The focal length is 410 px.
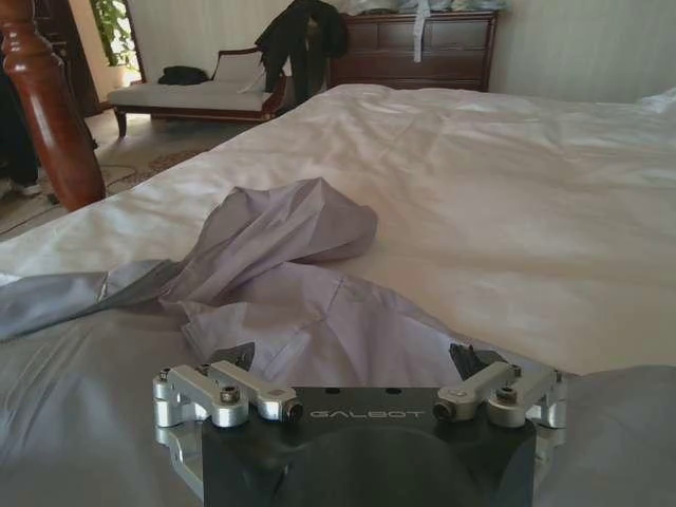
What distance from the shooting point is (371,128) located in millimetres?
1079

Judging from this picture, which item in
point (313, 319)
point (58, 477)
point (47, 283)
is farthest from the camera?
point (47, 283)

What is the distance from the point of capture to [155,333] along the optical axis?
34.5 centimetres

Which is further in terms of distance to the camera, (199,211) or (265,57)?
(265,57)

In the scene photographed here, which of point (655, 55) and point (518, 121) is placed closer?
point (518, 121)

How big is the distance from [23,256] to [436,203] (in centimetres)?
58.2

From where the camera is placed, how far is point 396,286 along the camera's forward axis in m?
0.465

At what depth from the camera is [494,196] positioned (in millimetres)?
659

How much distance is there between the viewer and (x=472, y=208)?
2.085ft

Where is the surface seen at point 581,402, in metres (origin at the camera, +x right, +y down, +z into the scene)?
(0.191, 0.113, 0.315)

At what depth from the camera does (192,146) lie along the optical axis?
336.3 cm

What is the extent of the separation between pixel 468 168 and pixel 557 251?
0.984 feet

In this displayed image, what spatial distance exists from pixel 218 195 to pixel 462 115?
0.800 meters

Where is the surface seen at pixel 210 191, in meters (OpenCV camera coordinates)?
(-0.211, -0.111, 0.713)

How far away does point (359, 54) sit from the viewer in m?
2.964

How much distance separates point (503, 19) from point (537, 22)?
9.10 inches

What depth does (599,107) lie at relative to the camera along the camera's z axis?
1.326m

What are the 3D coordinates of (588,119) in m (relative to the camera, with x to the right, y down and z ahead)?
(0.716, -0.382, 1.150)

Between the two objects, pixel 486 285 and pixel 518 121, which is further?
pixel 518 121

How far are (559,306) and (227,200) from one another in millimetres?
414

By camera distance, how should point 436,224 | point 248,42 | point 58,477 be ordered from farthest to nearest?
point 248,42
point 436,224
point 58,477

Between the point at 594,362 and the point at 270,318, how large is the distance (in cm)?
27.9

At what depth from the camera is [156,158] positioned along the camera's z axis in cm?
307.6
